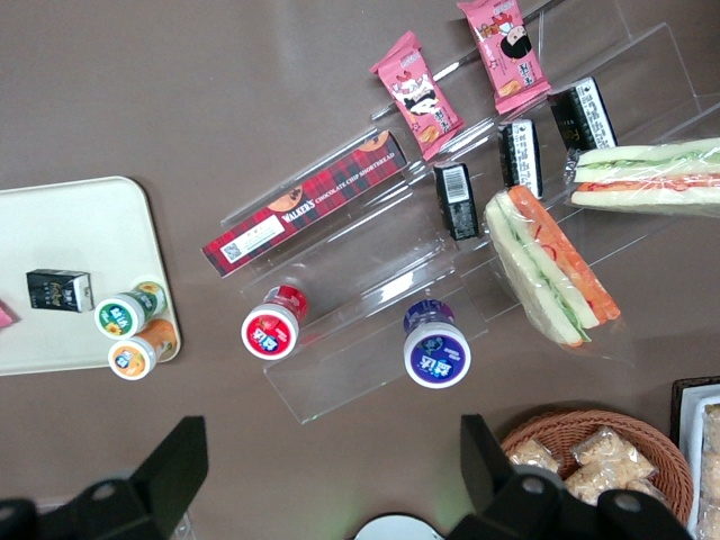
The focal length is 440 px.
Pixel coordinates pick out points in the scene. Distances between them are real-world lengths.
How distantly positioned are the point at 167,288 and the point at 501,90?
49.1 cm

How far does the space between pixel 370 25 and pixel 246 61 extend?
15.4 centimetres

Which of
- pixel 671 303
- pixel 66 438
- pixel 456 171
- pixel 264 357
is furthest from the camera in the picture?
pixel 66 438

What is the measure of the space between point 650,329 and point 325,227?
1.511 ft

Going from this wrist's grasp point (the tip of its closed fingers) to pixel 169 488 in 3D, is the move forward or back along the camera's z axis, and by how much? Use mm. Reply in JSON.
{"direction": "back", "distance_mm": 42}

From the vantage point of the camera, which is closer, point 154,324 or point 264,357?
point 264,357

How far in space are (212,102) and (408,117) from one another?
25.1 centimetres

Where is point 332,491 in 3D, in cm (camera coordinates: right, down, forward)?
(-5.1, 34.9, 68.2)

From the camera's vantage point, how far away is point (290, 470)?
0.676 metres

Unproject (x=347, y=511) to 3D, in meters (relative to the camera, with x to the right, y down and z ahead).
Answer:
(-0.029, 0.386, 0.691)

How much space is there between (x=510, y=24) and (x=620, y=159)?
18.7cm

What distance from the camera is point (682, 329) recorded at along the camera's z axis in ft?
1.912

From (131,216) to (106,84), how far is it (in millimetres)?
165

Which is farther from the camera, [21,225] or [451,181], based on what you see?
[21,225]

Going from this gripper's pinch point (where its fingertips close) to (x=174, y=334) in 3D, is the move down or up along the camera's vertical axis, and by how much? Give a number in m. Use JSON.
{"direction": "down", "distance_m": 0.037}

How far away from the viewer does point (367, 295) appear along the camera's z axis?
57.1cm

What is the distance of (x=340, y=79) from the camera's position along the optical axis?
521 millimetres

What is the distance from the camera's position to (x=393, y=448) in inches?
25.80

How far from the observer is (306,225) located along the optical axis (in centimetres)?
46.3

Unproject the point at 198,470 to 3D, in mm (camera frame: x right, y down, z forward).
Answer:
(-52, 62, 133)

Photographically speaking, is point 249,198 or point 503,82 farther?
point 249,198

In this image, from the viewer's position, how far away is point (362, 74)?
1.701ft

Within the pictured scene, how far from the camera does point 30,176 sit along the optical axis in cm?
57.1

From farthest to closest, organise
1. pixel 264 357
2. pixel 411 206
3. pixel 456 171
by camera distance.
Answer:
pixel 411 206, pixel 264 357, pixel 456 171

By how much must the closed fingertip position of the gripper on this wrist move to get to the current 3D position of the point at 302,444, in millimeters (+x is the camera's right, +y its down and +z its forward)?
(-87, 214, 508)

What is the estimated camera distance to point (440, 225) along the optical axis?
541 millimetres

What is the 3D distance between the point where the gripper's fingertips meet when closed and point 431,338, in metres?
0.210
